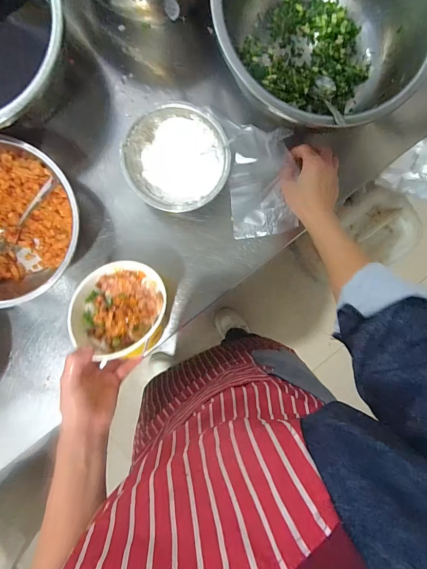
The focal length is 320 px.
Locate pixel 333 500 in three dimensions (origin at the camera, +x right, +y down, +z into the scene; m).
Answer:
(0.066, 0.118, 0.169)

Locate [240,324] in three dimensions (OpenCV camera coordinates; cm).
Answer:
(11.7, 15.8, 127.8)

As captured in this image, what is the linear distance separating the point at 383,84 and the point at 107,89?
1.530ft

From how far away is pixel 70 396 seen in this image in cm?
37.4

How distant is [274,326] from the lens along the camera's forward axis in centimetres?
143.0

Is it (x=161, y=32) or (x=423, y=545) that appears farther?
(x=161, y=32)

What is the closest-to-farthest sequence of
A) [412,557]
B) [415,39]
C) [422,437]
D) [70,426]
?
1. [412,557]
2. [422,437]
3. [70,426]
4. [415,39]

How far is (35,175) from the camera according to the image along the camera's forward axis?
1.504ft

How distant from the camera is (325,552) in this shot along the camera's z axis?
0.503 feet

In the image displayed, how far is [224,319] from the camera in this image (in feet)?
4.151

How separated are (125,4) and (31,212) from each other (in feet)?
1.065

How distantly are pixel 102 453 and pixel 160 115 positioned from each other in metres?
0.448

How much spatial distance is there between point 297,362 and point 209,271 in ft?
0.859

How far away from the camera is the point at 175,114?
467 millimetres

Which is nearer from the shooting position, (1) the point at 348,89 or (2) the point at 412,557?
(2) the point at 412,557

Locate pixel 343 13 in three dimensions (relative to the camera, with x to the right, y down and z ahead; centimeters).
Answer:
(20.7, -42.4, 49.9)

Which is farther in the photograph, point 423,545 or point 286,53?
point 286,53

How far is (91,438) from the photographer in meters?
0.382

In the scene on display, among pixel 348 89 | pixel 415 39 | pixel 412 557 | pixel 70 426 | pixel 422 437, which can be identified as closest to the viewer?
pixel 412 557

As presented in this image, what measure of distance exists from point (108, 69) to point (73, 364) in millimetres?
533

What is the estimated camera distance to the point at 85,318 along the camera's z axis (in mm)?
432

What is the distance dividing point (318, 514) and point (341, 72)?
1.915 ft

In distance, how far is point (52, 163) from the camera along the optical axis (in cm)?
43.2
